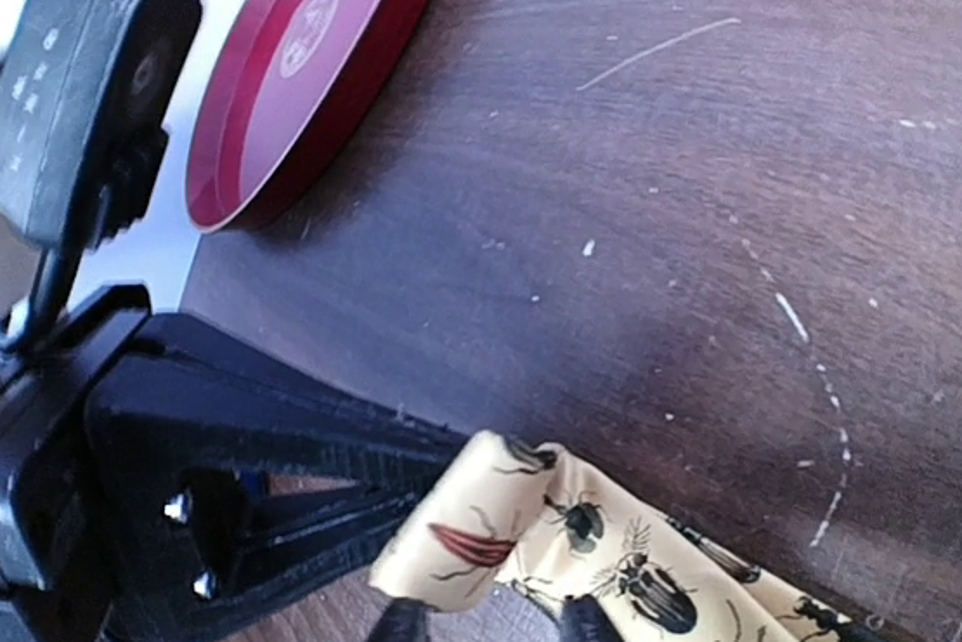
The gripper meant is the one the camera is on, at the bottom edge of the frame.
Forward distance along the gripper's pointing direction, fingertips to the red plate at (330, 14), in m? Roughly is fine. Roughly 0.33 meters.
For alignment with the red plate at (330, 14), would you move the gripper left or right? Left.
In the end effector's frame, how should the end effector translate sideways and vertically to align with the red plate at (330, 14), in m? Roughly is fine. Left: 0.10 meters, up: 0.13 meters.
